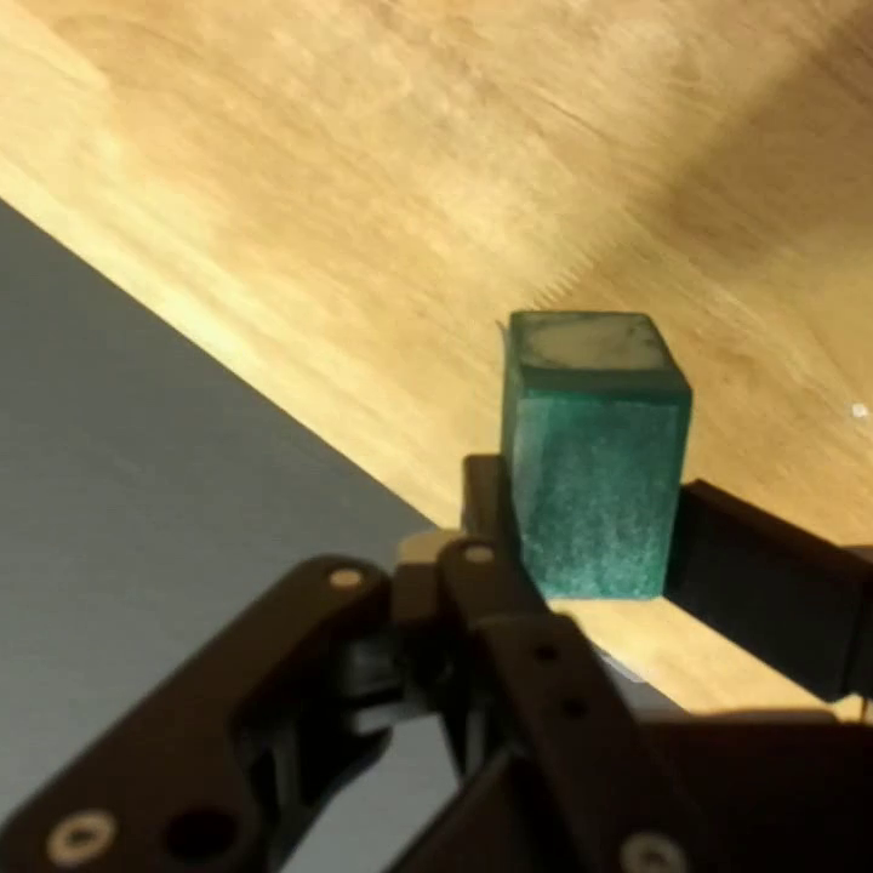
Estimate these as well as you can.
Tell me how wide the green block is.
0.030 m
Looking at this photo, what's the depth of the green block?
0.144 m
